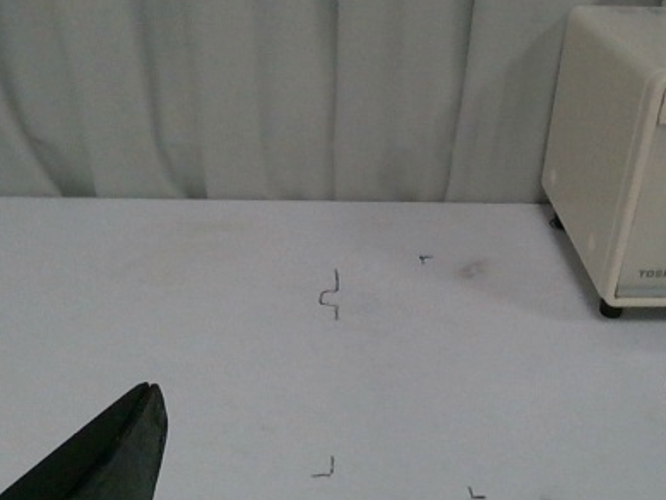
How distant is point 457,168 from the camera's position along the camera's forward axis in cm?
65.9

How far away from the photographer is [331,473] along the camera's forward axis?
0.405 metres

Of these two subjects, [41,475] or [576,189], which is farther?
[576,189]

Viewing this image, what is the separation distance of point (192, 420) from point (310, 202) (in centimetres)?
29.9

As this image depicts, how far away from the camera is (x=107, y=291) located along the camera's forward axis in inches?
22.28

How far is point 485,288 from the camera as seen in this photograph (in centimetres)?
56.6

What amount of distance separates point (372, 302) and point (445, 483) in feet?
0.604

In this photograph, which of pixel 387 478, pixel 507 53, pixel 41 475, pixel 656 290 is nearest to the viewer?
pixel 41 475

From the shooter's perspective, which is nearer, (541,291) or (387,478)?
(387,478)

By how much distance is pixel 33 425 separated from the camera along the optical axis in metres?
0.443

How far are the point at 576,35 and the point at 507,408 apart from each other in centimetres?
31.3

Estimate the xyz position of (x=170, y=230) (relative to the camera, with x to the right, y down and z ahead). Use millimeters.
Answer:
(-151, -19, 648)

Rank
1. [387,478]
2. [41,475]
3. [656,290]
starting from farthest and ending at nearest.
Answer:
[656,290] → [387,478] → [41,475]

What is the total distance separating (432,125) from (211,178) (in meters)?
0.221

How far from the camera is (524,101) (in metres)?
0.620

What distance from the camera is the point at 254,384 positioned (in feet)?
1.553

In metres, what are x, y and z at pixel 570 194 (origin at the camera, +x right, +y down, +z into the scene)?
(0.202, -0.047, 0.569)

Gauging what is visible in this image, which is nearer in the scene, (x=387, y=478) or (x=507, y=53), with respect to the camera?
(x=387, y=478)

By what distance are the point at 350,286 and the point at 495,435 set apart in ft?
0.615

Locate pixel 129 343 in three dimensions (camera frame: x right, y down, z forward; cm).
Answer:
(-15.0, 6.9, 51.2)

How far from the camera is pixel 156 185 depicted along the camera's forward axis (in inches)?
26.95

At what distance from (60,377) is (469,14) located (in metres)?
0.436

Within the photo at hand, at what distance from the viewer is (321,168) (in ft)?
2.196
